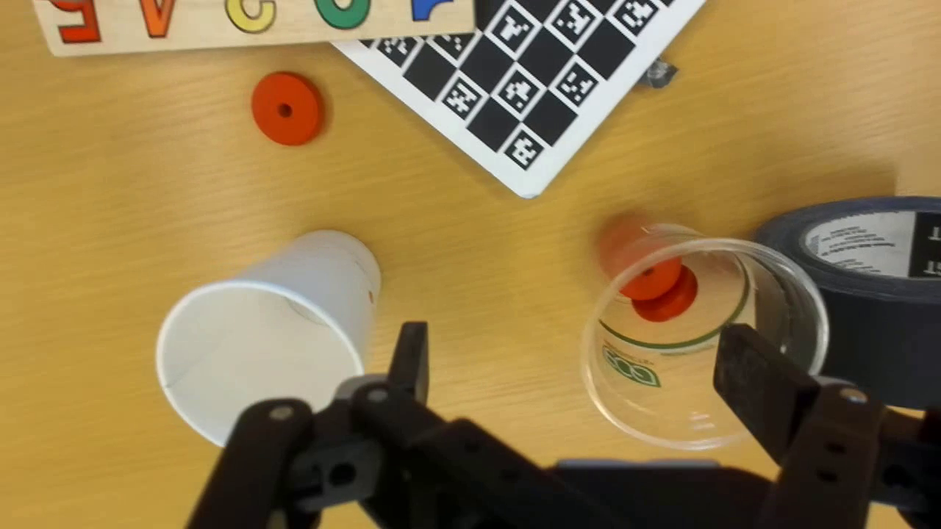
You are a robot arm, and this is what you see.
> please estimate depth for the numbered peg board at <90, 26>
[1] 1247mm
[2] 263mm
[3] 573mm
2
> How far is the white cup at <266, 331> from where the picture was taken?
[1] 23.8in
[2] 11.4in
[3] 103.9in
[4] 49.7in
2
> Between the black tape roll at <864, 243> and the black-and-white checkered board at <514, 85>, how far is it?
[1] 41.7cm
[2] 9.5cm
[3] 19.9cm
3
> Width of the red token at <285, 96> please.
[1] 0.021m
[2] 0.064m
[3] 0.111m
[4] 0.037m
4
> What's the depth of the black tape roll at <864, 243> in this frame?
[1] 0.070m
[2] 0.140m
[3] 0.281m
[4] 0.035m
3
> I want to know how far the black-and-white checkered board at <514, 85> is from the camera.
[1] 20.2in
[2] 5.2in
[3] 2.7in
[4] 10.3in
4
